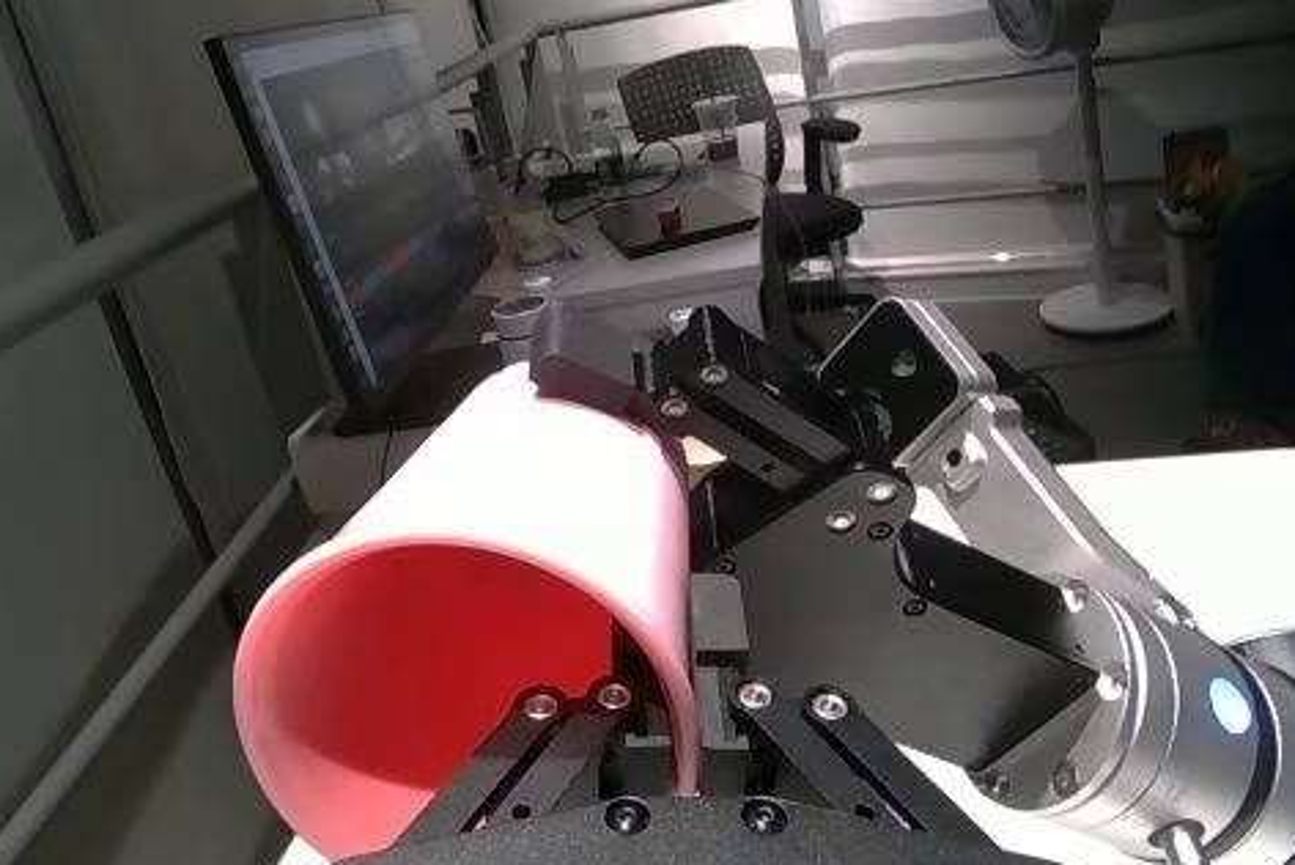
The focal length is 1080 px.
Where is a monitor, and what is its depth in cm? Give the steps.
Pixel: (349, 138)
Endpoints: (306, 26), (429, 340)
Apparent span = sqrt((429 - 306)**2 + (340 - 26)**2) = 337 px
Real span ~ 36.0 cm
Depth = focal length * real span / apparent span = 1080 * 36.0 / 337 = 115.4 cm
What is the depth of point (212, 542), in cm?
141.8
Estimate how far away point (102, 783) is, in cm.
117.4
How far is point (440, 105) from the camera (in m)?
1.54
